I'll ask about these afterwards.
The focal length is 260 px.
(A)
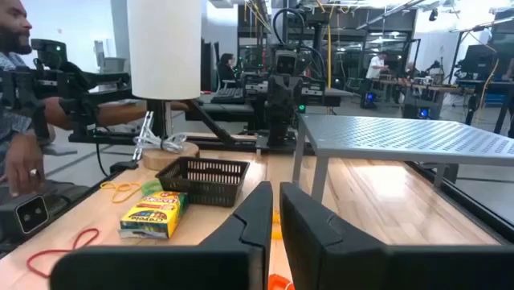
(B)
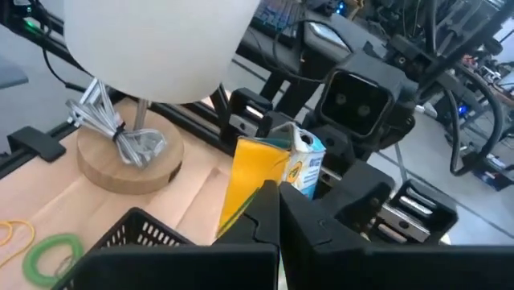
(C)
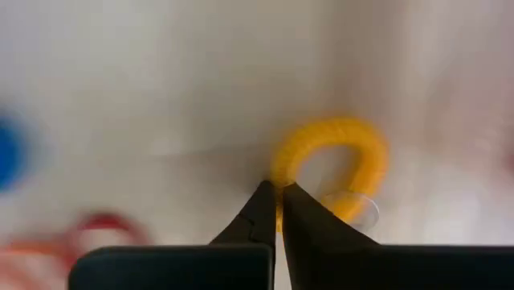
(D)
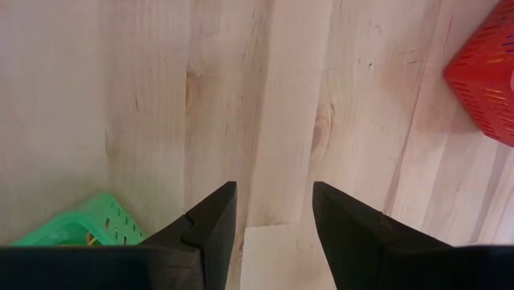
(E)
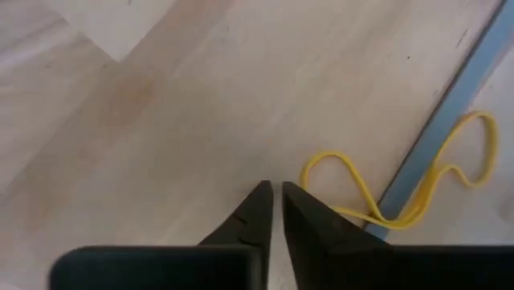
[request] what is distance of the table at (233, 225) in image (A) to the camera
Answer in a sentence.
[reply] The table at (233, 225) in image (A) has a depth from the camera of 6.8 centimeters.
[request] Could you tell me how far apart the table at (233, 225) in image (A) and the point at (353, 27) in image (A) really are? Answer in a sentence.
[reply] The actual distance between the table at (233, 225) in image (A) and the point at (353, 27) in image (A) is close to 419.3 centimeters.
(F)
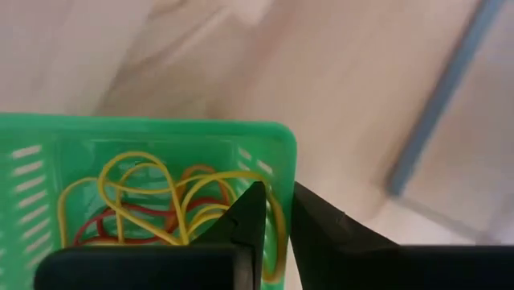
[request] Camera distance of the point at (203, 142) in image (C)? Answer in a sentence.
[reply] The point at (203, 142) in image (C) has a depth from the camera of 9.4 centimeters.
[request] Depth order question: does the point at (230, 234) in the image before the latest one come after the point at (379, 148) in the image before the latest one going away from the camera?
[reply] No
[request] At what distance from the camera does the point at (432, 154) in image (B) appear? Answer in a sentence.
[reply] In camera coordinates, the point at (432, 154) in image (B) has a depth of 329.9 centimeters.
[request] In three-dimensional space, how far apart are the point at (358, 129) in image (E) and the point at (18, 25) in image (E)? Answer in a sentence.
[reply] The distance from the point at (358, 129) in image (E) to the point at (18, 25) in image (E) is 13.0 centimeters.
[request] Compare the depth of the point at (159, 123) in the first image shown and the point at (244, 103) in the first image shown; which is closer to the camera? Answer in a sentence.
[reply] The nearer to the camera, of the point at (159, 123) in the first image shown and the point at (244, 103) in the first image shown, is the point at (159, 123) in the first image shown.
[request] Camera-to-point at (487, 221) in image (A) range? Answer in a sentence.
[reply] The camera is separated from the point at (487, 221) in image (A) by 44.2 centimeters.
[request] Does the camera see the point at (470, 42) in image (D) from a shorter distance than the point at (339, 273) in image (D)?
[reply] No
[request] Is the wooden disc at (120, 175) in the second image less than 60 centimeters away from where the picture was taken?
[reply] Yes
